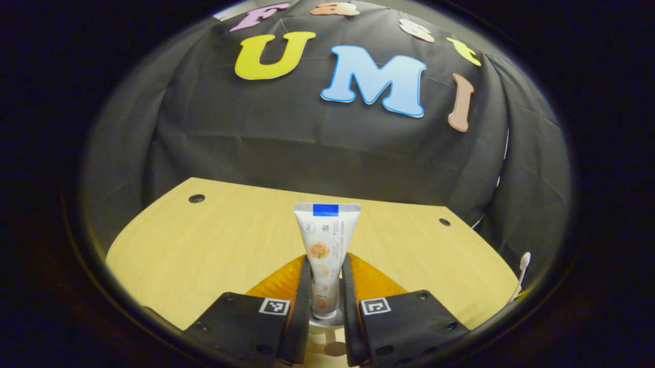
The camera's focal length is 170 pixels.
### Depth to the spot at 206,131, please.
Roughly 46.8 cm.

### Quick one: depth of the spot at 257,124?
Roughly 48.4 cm.

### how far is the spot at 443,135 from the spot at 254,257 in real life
Roughly 78.5 cm.

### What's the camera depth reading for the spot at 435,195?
Roughly 62.9 cm.

